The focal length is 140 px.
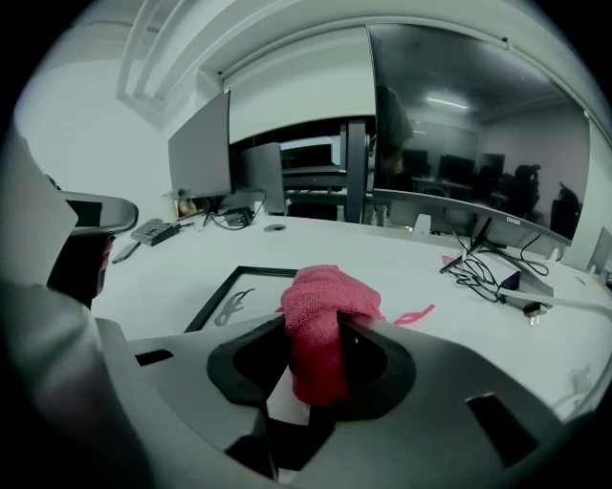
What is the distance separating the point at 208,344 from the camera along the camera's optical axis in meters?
0.051

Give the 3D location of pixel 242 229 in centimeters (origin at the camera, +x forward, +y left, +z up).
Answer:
(40.9, 21.2, 4.1)

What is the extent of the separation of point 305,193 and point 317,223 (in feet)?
3.156

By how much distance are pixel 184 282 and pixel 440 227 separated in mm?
576

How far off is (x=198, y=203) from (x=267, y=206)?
540 millimetres

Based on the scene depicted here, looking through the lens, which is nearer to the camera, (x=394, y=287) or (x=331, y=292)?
(x=331, y=292)

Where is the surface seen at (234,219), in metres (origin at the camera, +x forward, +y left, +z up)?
(0.422, 0.248, 0.077)

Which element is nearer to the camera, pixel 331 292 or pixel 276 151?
pixel 331 292

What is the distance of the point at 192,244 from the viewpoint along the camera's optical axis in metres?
0.323

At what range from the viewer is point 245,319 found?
13.5 centimetres

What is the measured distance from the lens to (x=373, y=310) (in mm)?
99

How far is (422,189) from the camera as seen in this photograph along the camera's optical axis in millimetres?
204

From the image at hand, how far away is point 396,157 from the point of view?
0.657ft

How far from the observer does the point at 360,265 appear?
0.227m

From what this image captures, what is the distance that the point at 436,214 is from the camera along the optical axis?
0.975 ft

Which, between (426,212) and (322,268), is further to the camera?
(426,212)

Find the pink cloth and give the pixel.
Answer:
(322, 310)

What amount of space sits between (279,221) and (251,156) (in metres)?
0.260
